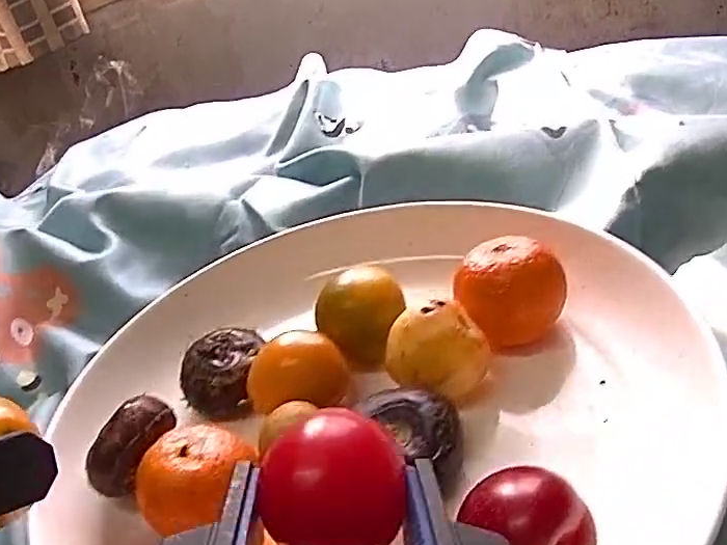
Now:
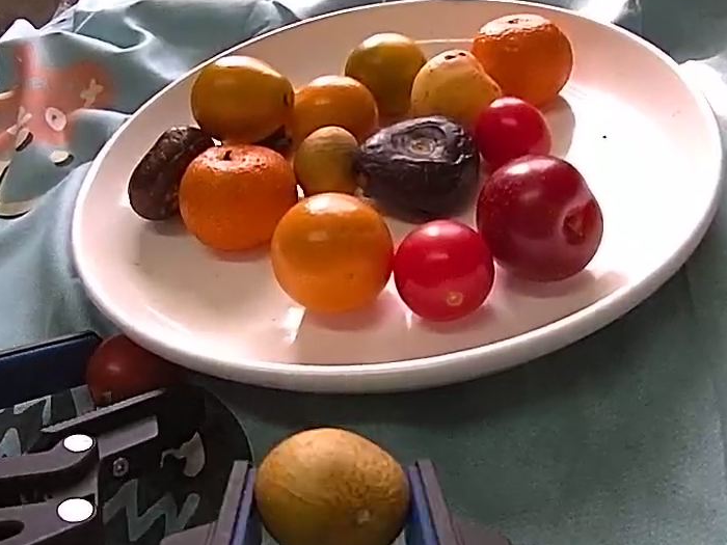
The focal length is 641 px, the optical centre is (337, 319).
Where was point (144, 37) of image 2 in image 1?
[111, 242]
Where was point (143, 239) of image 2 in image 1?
[106, 518]
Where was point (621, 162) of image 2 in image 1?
[621, 419]
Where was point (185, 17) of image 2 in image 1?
[152, 216]
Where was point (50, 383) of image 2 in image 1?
out of view
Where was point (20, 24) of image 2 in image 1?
out of view
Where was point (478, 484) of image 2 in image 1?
out of view
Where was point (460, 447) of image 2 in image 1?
out of view
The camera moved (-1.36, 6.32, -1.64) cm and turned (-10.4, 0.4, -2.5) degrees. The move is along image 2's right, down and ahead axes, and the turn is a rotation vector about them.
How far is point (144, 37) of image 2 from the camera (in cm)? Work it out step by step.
In image 1: (111, 242)
Lens distortion: too large to triangulate
Depth ≈ 38.1 cm
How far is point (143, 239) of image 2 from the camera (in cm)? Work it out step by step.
In image 1: (106, 518)
Lens distortion: too large to triangulate
Depth ≈ 25.3 cm
